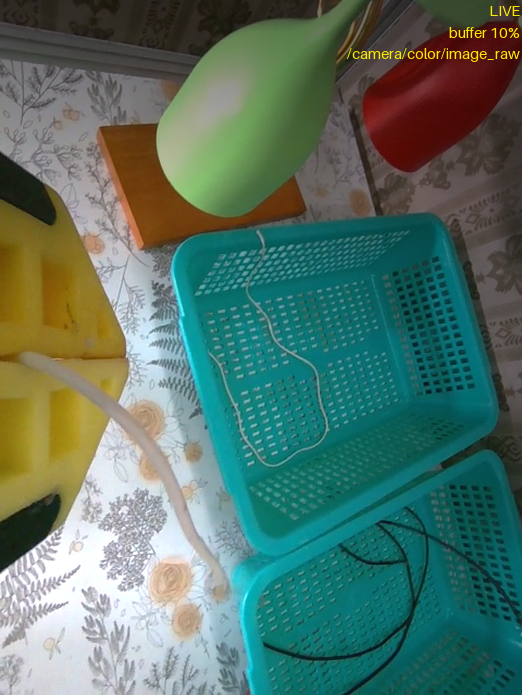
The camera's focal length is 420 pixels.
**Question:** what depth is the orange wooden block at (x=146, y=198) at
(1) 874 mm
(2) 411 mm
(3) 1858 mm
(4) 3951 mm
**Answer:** 2

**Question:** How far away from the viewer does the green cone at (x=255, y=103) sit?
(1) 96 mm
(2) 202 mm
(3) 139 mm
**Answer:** 2

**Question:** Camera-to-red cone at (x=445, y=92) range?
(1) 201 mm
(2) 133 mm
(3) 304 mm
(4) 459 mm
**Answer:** 3

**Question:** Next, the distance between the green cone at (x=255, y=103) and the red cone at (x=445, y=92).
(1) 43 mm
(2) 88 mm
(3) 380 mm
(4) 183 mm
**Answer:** 4

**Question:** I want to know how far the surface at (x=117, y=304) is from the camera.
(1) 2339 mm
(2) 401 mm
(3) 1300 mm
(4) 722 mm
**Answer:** 2

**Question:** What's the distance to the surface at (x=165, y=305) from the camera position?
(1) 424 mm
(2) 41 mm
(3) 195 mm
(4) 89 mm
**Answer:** 1

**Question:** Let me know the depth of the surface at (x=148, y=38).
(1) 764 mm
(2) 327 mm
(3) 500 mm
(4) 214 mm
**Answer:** 3

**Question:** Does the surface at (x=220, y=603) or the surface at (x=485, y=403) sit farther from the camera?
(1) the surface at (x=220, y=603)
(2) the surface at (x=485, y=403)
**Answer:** 2

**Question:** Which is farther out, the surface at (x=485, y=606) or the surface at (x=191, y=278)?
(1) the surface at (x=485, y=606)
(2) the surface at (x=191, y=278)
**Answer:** 1

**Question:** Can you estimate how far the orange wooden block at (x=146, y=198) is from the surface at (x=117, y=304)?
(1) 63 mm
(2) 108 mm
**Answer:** 2

